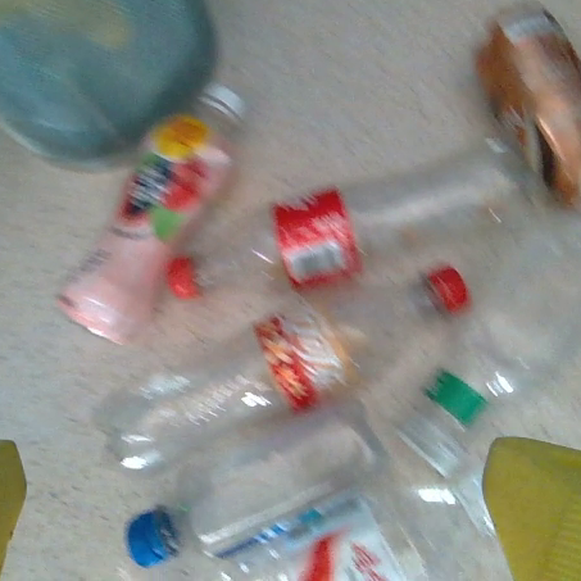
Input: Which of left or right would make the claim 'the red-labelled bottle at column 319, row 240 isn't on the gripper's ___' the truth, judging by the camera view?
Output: left
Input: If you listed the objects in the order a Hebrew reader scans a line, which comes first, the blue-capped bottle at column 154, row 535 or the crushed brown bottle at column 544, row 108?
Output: the crushed brown bottle
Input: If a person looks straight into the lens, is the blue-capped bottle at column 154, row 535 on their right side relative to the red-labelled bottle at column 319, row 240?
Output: yes
